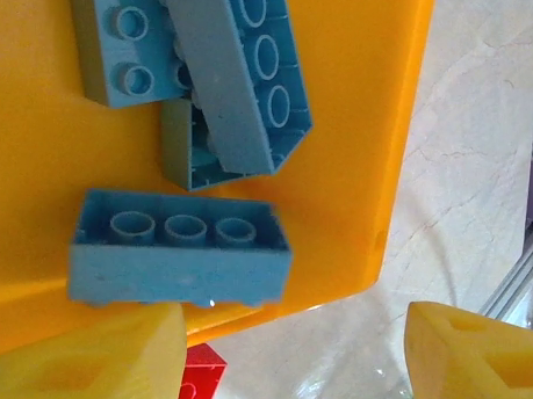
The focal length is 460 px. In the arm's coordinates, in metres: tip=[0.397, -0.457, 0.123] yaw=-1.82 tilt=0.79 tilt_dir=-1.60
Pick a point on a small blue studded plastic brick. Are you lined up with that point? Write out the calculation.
Small blue studded plastic brick: pixel (148, 248)
Going straight down, the gripper lands at: (152, 231)
Gap right in the image ~ -0.003 m
Gap up in the image ~ -0.003 m
Image right, in the arm's axes = (cos(yaw), sin(yaw)) = (cos(-1.82), sin(-1.82)) = (-0.247, -0.969)
Image up, in the arm's axes = (-sin(yaw), cos(yaw)) = (0.969, -0.247)
Move = gap right * image right + gap up * image up = -0.003 * (-0.247, -0.969) + (-0.003) * (0.969, -0.247) = (-0.002, 0.004) m
New position = tip + move = (0.397, -0.457) + (-0.002, 0.004) = (0.395, -0.453) m
Distance to move = sqrt((-0.002)**2 + 0.004**2) = 0.004 m
Lined up (within 0.02 m)? 0.004 < 0.02, so yes
